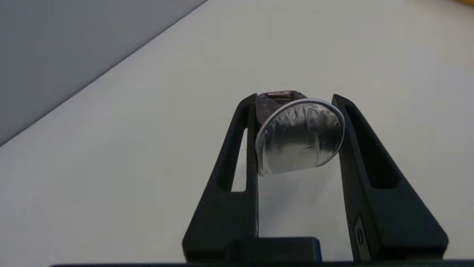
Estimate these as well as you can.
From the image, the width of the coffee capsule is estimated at 32 mm.
